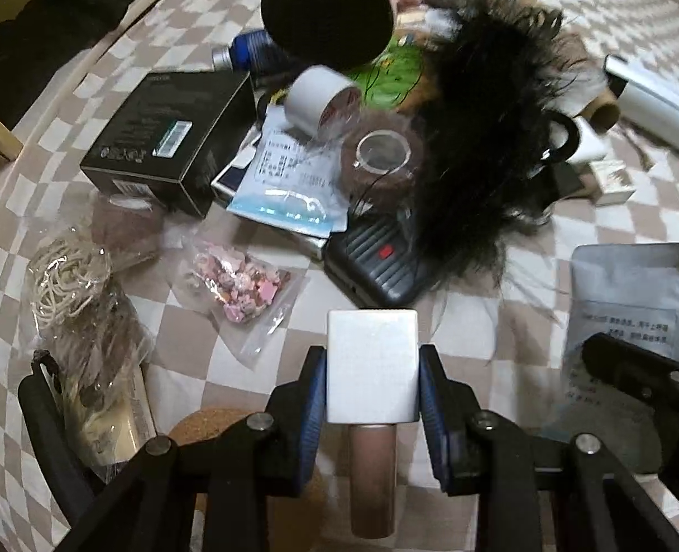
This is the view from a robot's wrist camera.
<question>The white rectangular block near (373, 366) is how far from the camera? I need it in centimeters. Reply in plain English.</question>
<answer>The depth of the white rectangular block near (373, 366) is 10.8 centimeters.</answer>
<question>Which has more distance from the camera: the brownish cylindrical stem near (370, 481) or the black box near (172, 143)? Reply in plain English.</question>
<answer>In this photo, of the black box near (172, 143) and the brownish cylindrical stem near (370, 481), the more distant one is the black box.</answer>
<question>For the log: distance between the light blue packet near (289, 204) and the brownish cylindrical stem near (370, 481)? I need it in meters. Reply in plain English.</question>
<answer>A string stretched from the light blue packet near (289, 204) to the brownish cylindrical stem near (370, 481) would measure 0.156 meters.</answer>
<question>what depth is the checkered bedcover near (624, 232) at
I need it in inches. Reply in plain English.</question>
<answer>The depth of the checkered bedcover near (624, 232) is 7.8 inches.</answer>
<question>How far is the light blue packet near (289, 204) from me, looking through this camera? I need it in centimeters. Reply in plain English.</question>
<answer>Measured from the camera, the light blue packet near (289, 204) is 20.2 centimeters away.</answer>
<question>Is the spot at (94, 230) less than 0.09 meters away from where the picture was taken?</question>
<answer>no</answer>
